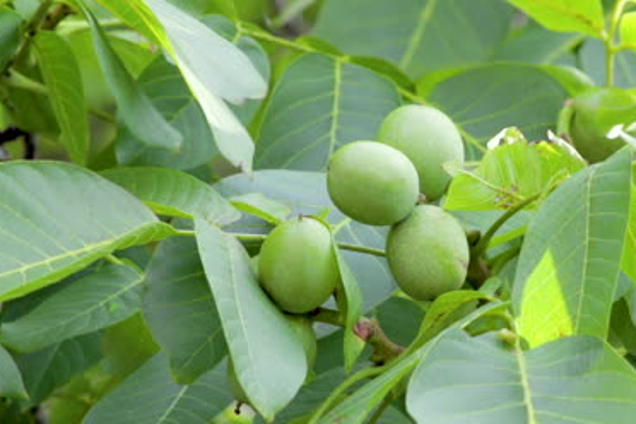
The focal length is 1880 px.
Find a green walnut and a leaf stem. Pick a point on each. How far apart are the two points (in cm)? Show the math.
Green walnut: at (424, 144), depth ≈ 93.5 cm
Leaf stem: at (264, 236), depth ≈ 93.2 cm
Gap in the image plane ≈ 9.2 cm
Depth gap = 93.5 - 93.2 = 0.3 cm
Straight-line distance = √(gap in the image plane² + depth gap²) = √(9.2² + 0.3²) = 9.2 cm
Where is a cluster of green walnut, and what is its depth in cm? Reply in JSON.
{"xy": [378, 202], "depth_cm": 89.1}
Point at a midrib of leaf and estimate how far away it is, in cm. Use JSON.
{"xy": [585, 253], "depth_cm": 81.5}
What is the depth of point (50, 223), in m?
0.864
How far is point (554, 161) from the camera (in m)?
0.903
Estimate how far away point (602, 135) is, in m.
1.063
